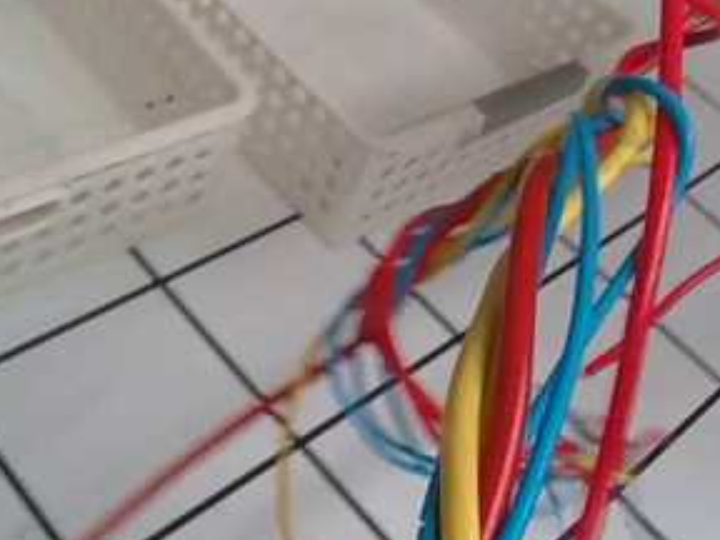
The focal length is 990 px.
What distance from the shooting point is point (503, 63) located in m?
0.61

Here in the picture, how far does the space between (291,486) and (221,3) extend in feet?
0.72

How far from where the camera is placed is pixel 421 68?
59.5 centimetres

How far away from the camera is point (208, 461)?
39.9 cm

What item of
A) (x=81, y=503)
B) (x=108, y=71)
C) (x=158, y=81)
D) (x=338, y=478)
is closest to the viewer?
(x=81, y=503)

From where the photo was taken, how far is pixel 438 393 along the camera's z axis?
0.45 meters

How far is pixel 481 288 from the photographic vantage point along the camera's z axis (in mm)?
493

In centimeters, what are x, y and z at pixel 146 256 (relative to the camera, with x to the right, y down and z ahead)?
(-9.7, -0.6, 45.8)

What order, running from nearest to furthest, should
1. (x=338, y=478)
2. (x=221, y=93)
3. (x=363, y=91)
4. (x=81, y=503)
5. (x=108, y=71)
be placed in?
(x=81, y=503) → (x=338, y=478) → (x=221, y=93) → (x=108, y=71) → (x=363, y=91)

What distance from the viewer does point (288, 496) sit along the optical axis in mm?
397

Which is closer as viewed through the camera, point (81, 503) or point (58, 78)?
point (81, 503)

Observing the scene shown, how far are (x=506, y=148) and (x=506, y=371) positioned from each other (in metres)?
0.45

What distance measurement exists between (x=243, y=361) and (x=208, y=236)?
7.2 centimetres

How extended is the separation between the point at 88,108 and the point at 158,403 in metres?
0.17

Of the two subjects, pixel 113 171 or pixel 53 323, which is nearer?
pixel 113 171

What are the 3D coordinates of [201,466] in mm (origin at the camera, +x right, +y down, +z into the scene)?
(-62, 78, 397)

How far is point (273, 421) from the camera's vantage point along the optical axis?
41.8cm

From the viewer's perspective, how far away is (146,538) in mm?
373

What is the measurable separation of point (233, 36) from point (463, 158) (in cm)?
12.6

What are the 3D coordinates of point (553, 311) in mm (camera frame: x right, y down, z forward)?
(98, 21, 495)

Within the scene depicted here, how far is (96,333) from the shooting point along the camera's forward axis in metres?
0.42

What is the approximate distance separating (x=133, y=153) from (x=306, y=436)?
0.14 m

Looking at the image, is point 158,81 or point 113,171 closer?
point 113,171
